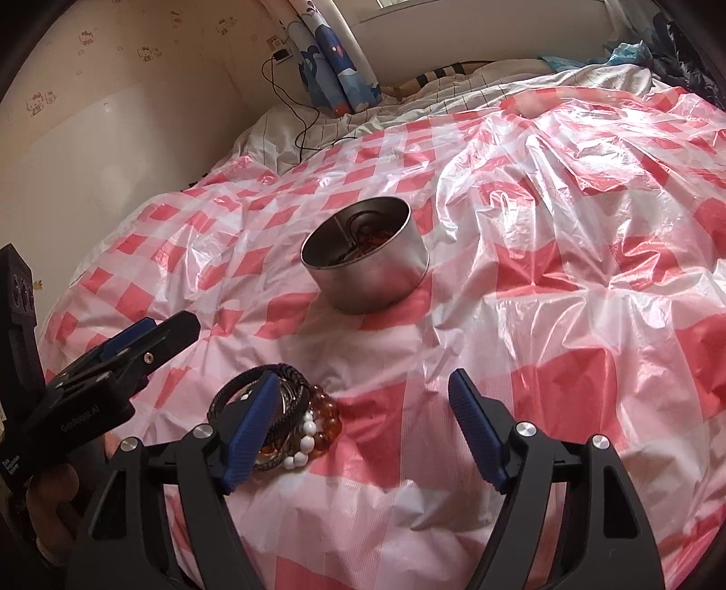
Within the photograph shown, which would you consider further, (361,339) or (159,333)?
(361,339)

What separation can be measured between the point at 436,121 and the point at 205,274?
56.6cm

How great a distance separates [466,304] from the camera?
0.520 feet

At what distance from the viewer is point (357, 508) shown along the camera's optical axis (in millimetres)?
103

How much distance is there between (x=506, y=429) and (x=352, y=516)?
0.264 feet

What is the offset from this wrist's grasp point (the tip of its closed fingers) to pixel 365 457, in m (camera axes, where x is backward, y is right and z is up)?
(0.004, -0.001, -0.040)

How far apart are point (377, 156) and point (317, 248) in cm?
35.2

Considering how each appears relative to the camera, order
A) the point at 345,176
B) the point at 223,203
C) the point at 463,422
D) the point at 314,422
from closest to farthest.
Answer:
the point at 463,422 < the point at 314,422 < the point at 345,176 < the point at 223,203

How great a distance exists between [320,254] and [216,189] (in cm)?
51.8

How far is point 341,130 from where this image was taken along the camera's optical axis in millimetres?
754

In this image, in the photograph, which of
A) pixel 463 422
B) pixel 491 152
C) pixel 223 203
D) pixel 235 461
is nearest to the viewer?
pixel 235 461

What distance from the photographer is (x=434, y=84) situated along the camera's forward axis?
70.2 cm

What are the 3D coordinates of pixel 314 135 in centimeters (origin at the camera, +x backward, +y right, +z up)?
(-78.0, -16.4, 54.8)

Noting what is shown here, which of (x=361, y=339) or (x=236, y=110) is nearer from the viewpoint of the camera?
(x=361, y=339)

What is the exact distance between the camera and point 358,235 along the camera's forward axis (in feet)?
0.87

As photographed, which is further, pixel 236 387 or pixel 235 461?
pixel 236 387

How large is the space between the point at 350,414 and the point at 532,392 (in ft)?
0.33

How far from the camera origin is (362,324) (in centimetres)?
20.9

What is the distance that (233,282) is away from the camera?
0.36 m

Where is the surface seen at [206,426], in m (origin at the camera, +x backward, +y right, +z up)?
(-0.073, -0.051, -0.039)

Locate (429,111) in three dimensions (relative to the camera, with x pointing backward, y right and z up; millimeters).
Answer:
(-610, 174, 520)

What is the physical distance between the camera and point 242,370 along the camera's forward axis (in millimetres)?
221

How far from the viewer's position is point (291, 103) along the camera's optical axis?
0.82 meters

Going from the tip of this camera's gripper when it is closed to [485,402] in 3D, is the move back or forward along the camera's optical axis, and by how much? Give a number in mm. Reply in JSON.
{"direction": "back", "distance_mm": 42}

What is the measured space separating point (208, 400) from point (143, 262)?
0.35 m

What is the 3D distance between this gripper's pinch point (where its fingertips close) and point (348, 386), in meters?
0.05

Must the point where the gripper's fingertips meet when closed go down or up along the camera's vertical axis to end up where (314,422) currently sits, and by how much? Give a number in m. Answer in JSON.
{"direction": "down", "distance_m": 0.032}
